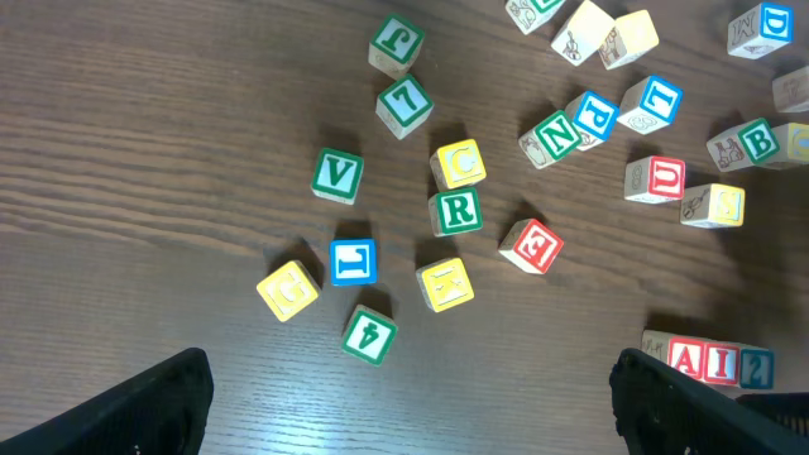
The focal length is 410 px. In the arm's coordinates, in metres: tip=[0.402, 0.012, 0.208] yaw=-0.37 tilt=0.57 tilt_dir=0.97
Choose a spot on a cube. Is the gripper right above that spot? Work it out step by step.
Cube: at (287, 290)
Where the gripper would land: (366, 304)
Error right in the image ≈ -0.052 m
Error up in the image ≈ 0.010 m
Image right, in the arm's axes = (cos(yaw), sin(yaw)) = (cos(-0.37), sin(-0.37)) = (0.932, -0.362)
Image up, in the arm's axes = (-sin(yaw), cos(yaw)) = (0.362, 0.932)
Move = error right * image right + error up * image up = -0.052 * (0.932, -0.362) + 0.010 * (0.362, 0.932) = (-0.045, 0.028) m
Target = tip + move = (0.402, 0.012) + (-0.045, 0.028) = (0.357, 0.040) m
Distance to move = sqrt((-0.045)^2 + 0.028^2) = 0.053 m
Lined up (within 0.02 m)? 0.053 >= 0.02, so no
